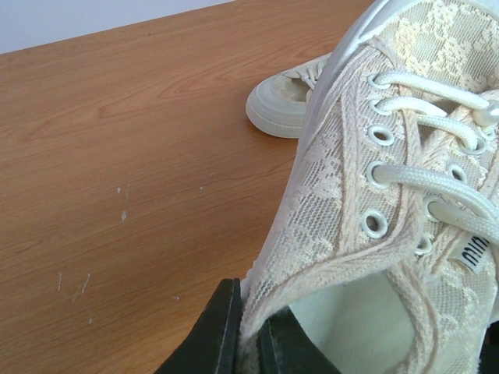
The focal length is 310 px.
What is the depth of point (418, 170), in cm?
9.9
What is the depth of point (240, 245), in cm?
35.9
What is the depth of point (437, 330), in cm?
9.0
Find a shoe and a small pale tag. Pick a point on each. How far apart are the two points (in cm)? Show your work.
Shoe: at (380, 252), depth ≈ 8.9 cm
Small pale tag: at (472, 248), depth ≈ 9.9 cm
Offset in the image plane ≈ 3.5 cm
Depth offset = 9.9 - 8.9 = 1.0 cm
Straight-line distance = sqrt(offset in the image plane^2 + depth offset^2) = sqrt(3.5^2 + 1.0^2) = 3.6 cm
